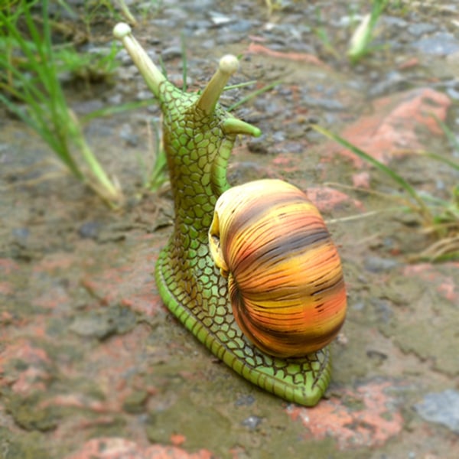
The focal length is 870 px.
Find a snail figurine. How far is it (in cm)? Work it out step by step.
Position in the image: (242, 247)
Edges: (123, 24), (310, 403)
Span in pixels = sqrt((310 - 123)^2 + (403 - 24)^2) = 423 px
Actual span ≈ 15.0 cm
Distance from the camera = focal length * actual span / span in pixels = 870 * 15.0 / 423 = 30.9 cm
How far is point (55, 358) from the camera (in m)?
0.348
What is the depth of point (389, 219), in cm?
41.2
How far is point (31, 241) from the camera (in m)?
0.424
